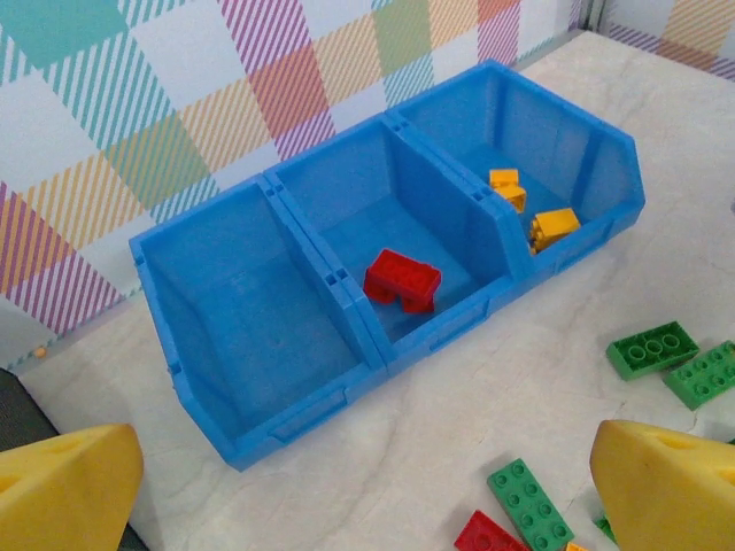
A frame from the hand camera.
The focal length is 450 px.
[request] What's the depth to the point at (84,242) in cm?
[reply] 50.5cm
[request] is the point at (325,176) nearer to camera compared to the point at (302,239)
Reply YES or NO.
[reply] NO
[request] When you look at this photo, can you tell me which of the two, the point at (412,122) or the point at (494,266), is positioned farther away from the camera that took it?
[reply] The point at (412,122)
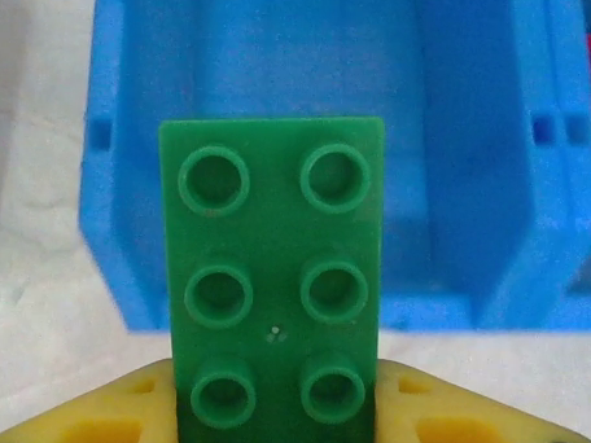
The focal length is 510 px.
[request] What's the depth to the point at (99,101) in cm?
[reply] 16.2cm
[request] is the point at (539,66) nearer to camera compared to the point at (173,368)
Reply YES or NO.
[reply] NO
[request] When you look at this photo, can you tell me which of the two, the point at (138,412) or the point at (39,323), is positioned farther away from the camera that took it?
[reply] The point at (39,323)
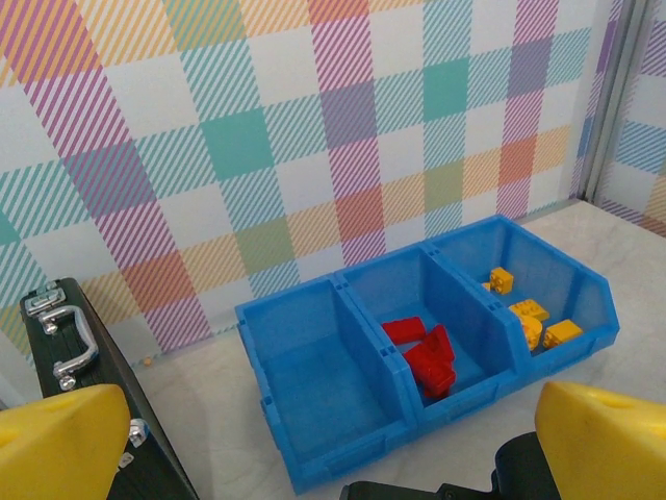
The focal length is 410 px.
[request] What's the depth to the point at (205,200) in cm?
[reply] 59.9cm
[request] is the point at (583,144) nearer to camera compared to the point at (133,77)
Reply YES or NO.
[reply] NO
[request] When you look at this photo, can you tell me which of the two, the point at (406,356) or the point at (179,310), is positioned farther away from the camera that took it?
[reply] The point at (179,310)
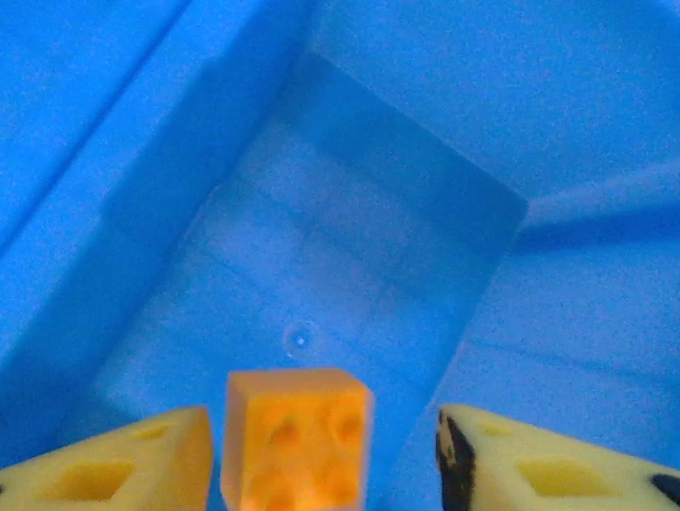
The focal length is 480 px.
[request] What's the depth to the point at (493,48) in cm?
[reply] 16.4cm
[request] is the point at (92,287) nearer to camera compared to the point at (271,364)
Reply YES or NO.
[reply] YES
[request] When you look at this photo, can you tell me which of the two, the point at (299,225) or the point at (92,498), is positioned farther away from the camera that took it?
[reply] The point at (299,225)
